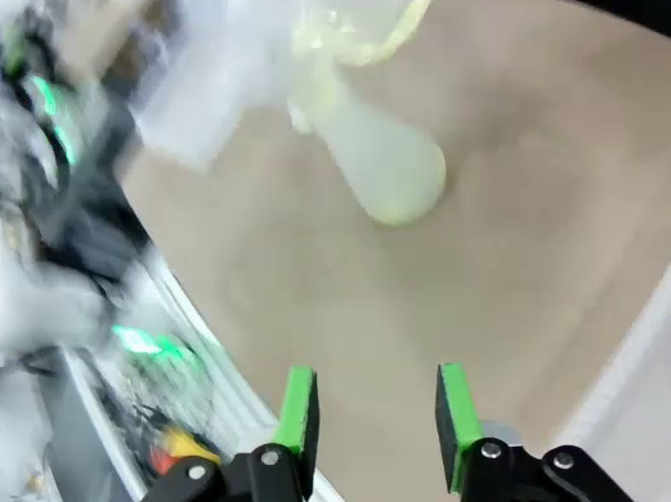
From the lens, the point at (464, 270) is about 16.9 in away.
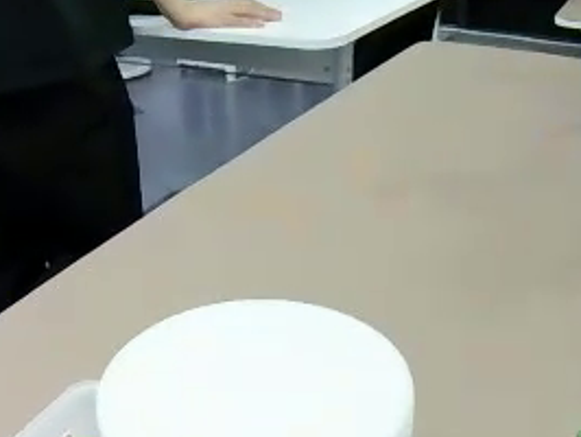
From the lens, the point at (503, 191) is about 24.2 in away.
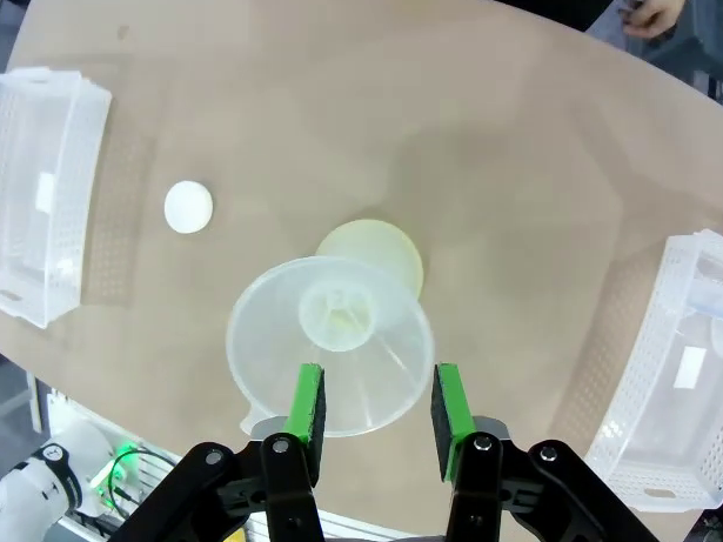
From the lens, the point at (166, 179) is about 16.6 in away.
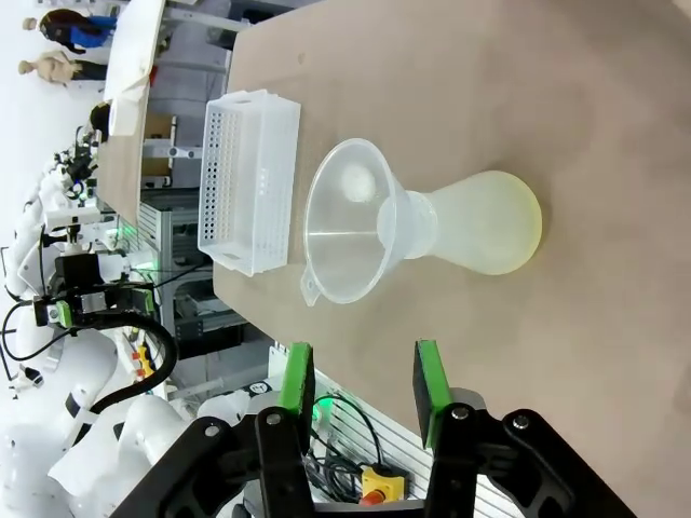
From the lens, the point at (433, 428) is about 4.1 in away.
